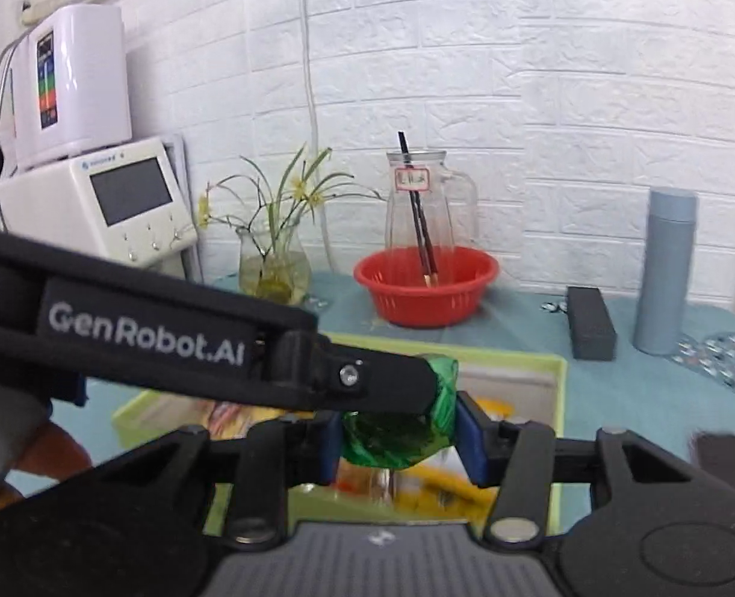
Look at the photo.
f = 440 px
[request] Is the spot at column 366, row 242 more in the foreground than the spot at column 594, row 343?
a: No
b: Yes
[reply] a
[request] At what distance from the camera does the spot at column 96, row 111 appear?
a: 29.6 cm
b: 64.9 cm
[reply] b
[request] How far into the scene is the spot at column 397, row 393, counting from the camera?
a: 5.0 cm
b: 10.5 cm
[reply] b
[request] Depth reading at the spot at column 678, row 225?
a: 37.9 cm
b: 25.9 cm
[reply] a
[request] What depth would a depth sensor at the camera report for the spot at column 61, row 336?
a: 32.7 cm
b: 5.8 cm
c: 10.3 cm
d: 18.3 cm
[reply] b
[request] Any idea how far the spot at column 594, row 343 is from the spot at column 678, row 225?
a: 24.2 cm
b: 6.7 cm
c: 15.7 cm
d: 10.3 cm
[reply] c
